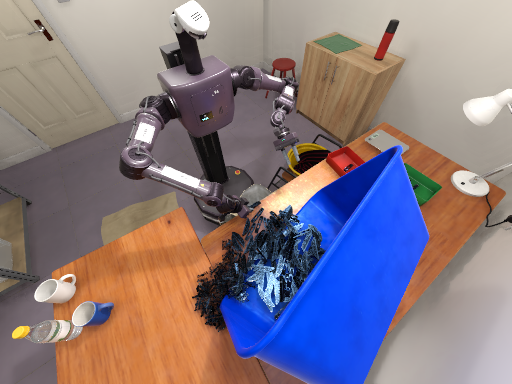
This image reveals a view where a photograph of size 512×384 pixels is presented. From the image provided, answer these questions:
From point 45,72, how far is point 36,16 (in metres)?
0.448

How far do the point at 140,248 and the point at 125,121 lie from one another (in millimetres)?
2376

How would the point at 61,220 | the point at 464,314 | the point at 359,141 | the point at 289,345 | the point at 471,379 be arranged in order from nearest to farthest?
1. the point at 289,345
2. the point at 471,379
3. the point at 464,314
4. the point at 359,141
5. the point at 61,220

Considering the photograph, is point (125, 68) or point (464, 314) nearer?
point (464, 314)

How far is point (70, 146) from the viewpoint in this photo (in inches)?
94.15

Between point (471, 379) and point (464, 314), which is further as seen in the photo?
point (464, 314)

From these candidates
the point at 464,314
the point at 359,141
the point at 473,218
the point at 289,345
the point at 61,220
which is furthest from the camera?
the point at 61,220

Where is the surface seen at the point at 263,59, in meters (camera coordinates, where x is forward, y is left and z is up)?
(3.224, -0.121, 2.146)

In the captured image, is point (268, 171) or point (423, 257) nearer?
point (423, 257)

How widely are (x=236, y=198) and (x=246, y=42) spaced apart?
2971mm

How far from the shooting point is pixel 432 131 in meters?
1.837

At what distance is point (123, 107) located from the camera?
2.514 m

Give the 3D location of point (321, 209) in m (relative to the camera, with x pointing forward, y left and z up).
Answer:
(1.016, -0.334, -0.089)

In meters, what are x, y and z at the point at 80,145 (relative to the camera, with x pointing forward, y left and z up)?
(2.397, 2.114, 0.560)

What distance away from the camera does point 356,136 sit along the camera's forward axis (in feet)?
7.511

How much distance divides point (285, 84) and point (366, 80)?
3.342 ft

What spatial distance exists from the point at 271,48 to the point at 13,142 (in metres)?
3.350

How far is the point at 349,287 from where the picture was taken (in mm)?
450

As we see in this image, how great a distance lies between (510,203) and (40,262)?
323.1cm

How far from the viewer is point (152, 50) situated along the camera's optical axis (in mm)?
2299

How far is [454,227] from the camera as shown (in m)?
0.960

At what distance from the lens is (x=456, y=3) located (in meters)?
1.353

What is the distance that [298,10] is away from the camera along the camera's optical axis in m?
2.308
